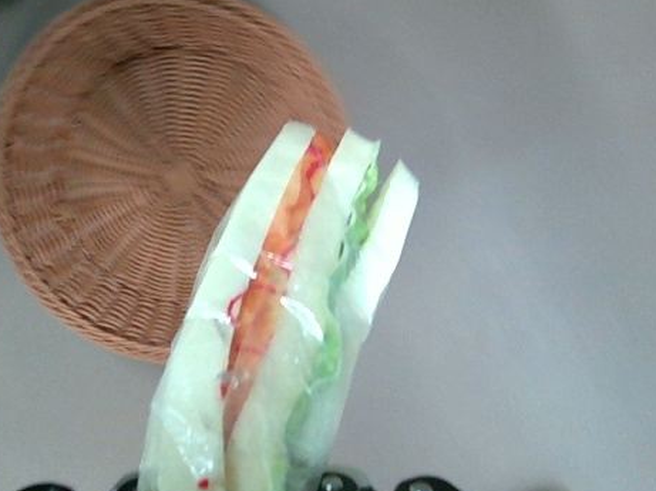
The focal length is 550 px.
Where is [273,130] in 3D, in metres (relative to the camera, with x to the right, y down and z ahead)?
(-0.044, -0.095, 0.449)

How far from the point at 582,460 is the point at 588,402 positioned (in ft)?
0.179

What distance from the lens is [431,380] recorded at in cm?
49.1

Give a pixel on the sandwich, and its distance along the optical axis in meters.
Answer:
(288,345), 0.130 meters

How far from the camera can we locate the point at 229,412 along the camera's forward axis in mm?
122

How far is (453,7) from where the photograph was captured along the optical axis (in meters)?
0.439

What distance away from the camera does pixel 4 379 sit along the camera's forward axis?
0.512 m

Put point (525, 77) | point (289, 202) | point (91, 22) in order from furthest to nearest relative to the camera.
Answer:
point (525, 77)
point (91, 22)
point (289, 202)

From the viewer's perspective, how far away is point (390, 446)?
503 mm

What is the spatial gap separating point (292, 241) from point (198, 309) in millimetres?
30

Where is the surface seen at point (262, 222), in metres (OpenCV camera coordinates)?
(-0.017, -0.006, 0.146)

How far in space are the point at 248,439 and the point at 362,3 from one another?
0.405 m

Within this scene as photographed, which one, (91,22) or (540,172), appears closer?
(91,22)

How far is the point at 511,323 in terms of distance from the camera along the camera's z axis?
1.573 ft

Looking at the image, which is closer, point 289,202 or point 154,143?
point 289,202

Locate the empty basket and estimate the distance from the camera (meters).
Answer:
[123, 147], 0.462 meters

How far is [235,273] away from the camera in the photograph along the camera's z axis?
13.6cm

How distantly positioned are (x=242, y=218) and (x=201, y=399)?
0.049m

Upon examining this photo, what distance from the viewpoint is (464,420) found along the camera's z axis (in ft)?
1.626
